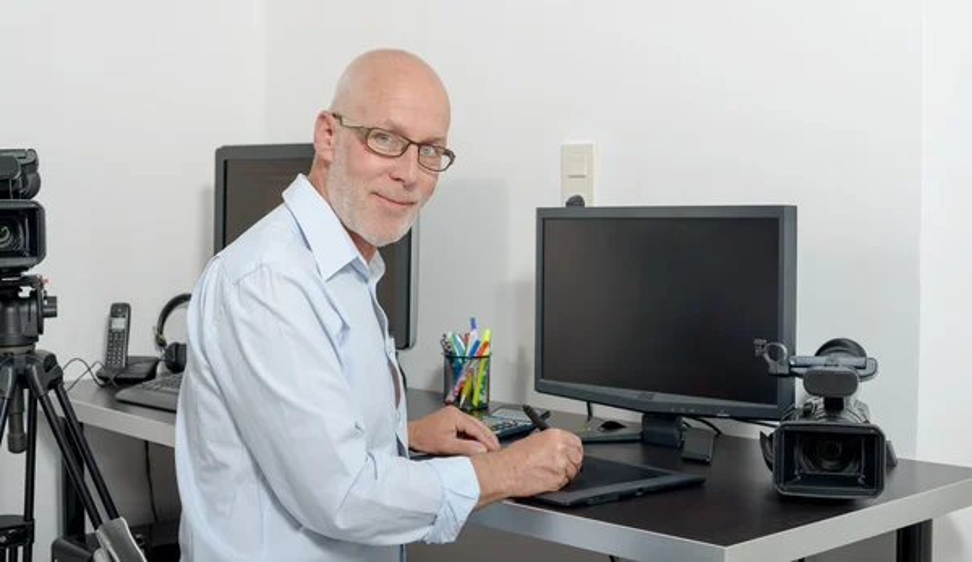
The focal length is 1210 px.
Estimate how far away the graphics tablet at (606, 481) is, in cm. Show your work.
Opposite edges: (531, 500), (696, 475)
Actual size across the view ≈ 24.9 cm
Size in the image = √((696 − 531)² + (500 − 475)²) = 167 px
Depth = focal length × actual size ÷ size in the image = 1210 × 24.9 ÷ 167 = 180.4 cm
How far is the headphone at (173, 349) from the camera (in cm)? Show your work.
Opposite edges: (177, 295), (171, 373)
Actual size across the view ≈ 18.5 cm
Size in the image = √((177 − 171)² + (373 − 295)²) = 78 px
Depth = focal length × actual size ÷ size in the image = 1210 × 18.5 ÷ 78 = 287.0 cm
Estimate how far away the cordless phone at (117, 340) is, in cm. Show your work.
Opposite edges: (121, 302), (114, 370)
Actual size across the view ≈ 16.5 cm
Size in the image = √((121 − 114)² + (370 − 302)²) = 68 px
Depth = focal length × actual size ÷ size in the image = 1210 × 16.5 ÷ 68 = 293.6 cm
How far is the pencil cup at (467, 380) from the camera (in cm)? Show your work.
Opposite edges: (468, 356), (468, 412)
Actual size across the view ≈ 11.6 cm
Size in the image = 412 − 356 = 56 px
Depth = focal length × actual size ÷ size in the image = 1210 × 11.6 ÷ 56 = 250.6 cm
